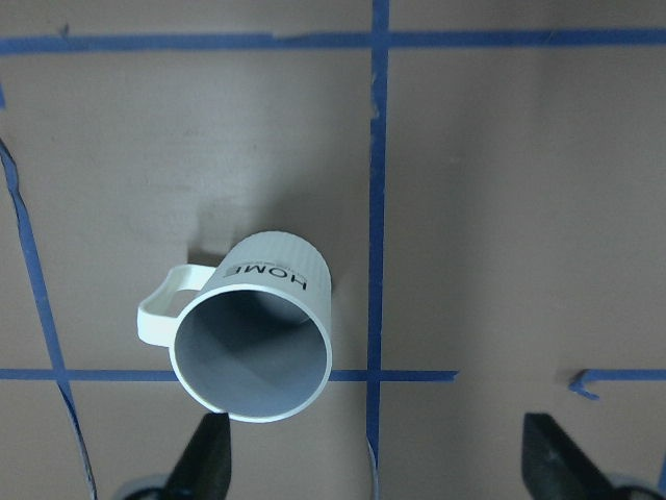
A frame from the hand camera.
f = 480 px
[request] Give me the depth of pixel (x=428, y=158). Answer in mm. Answer in JSON.
[reply] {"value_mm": 275}
[request] Measure how far pixel (x=150, y=389) and pixel (x=54, y=300) are from each other. Answer in mm. Answer in JSON.
[reply] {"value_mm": 89}
[request] whats closer to the camera pixel (x=232, y=123) or pixel (x=353, y=395)
Answer in JSON.
[reply] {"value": "pixel (x=232, y=123)"}
